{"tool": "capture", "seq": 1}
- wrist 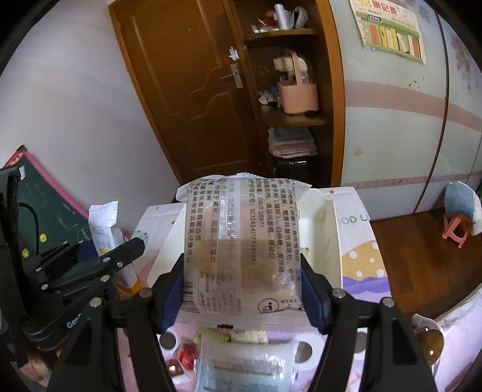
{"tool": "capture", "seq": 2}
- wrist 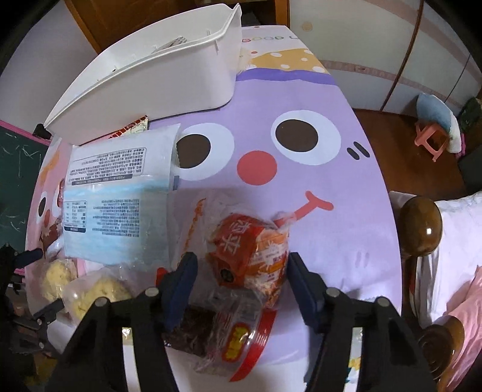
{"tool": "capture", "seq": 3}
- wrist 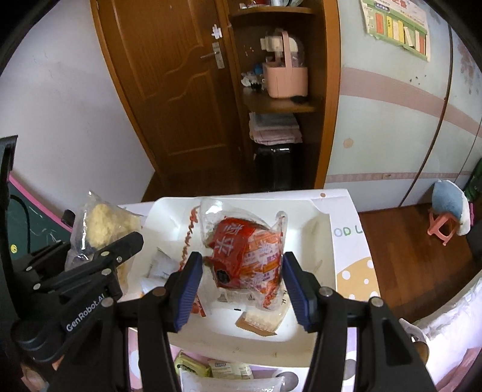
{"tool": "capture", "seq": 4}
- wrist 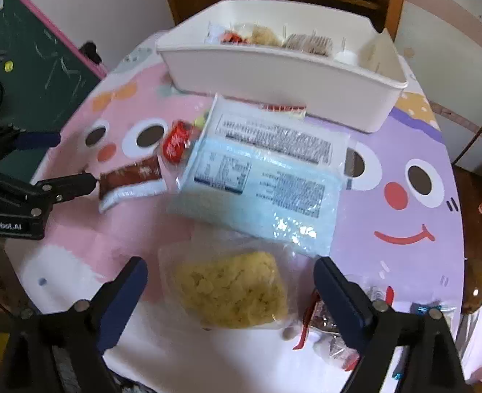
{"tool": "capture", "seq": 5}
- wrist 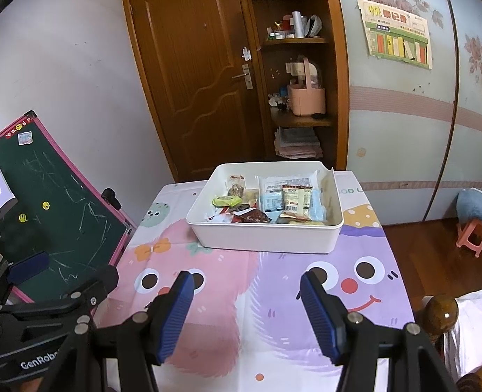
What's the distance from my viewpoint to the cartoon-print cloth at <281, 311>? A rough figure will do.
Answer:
The cartoon-print cloth at <281, 311> sits about 32 cm away.
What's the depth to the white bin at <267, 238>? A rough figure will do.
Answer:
It's about 40 cm away.
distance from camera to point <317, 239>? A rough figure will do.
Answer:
Its depth is about 37 cm.
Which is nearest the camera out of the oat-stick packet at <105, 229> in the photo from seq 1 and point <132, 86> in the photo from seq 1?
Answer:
The oat-stick packet at <105, 229> in the photo from seq 1, by the look of it.
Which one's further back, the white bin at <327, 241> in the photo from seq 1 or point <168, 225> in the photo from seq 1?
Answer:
Farther: point <168, 225> in the photo from seq 1
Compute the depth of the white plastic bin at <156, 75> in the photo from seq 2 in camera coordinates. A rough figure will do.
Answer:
12 cm.
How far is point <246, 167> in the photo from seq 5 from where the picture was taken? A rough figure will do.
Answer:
Estimated at 59 cm.
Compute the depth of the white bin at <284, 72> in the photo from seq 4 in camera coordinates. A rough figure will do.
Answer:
21 cm from the camera.
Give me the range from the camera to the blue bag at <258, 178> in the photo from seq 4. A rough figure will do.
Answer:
I'd say 18 cm.
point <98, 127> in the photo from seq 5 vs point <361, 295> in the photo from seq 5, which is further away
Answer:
That would be point <98, 127> in the photo from seq 5.
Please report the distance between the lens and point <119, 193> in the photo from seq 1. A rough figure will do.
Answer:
I'd estimate 100 cm.
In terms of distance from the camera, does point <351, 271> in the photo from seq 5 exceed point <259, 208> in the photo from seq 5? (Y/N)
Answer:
N.
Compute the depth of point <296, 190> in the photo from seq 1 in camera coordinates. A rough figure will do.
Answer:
That's 12 cm.
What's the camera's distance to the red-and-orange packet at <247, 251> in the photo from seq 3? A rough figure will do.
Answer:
10 cm.
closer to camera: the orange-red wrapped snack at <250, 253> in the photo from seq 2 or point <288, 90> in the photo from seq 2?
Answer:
The orange-red wrapped snack at <250, 253> in the photo from seq 2, it seems.
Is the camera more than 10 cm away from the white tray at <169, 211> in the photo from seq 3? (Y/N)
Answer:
Y.
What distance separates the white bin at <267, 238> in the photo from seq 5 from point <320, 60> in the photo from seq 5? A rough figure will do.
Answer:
About 97 cm apart.
